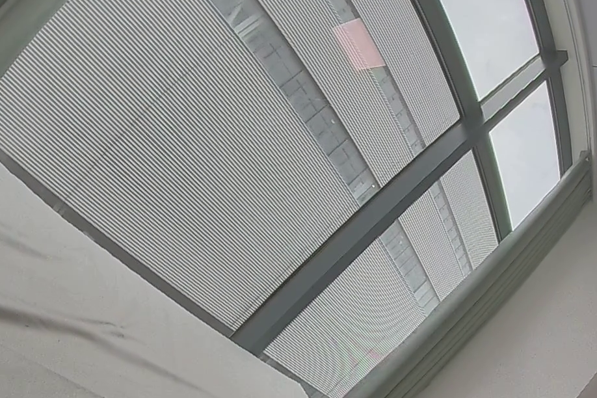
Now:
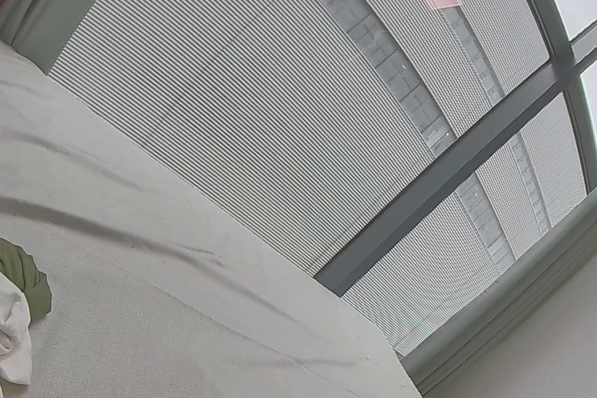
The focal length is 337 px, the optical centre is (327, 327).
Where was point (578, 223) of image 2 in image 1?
[493, 268]
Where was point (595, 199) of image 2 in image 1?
[508, 245]
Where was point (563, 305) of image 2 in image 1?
[480, 350]
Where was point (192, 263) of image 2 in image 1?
[91, 338]
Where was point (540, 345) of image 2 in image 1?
[460, 390]
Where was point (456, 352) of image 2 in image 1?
out of view
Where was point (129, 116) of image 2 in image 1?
[44, 175]
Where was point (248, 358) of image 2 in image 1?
out of view
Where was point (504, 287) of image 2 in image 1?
[421, 337]
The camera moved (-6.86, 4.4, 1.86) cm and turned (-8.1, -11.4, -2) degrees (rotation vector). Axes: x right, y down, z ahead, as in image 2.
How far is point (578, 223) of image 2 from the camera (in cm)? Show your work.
Match in image 1: (493, 268)
Lens distortion: too large to triangulate
Depth ≈ 159.5 cm
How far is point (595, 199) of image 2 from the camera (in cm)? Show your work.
Match in image 1: (508, 245)
Lens distortion: too large to triangulate
Depth ≈ 156.6 cm
